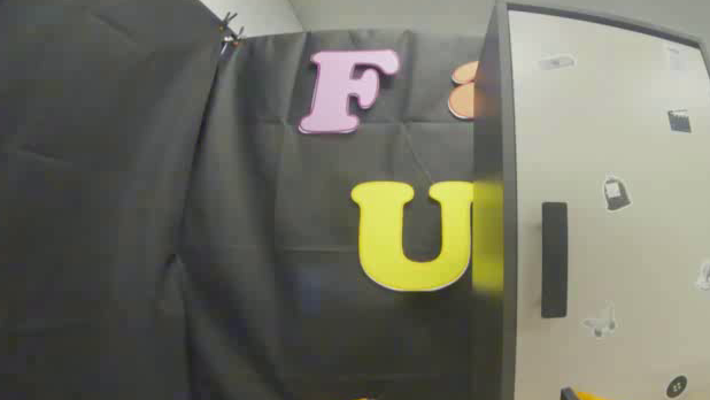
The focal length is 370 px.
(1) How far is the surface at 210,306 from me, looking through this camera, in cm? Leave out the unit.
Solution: 95.2
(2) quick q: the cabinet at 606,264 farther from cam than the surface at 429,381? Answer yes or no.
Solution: no
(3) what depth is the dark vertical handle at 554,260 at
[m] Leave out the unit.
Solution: 0.374
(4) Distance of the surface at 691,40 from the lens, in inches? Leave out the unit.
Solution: 15.5
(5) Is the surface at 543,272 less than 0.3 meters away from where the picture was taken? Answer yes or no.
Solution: no
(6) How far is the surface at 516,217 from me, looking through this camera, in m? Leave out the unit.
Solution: 0.414
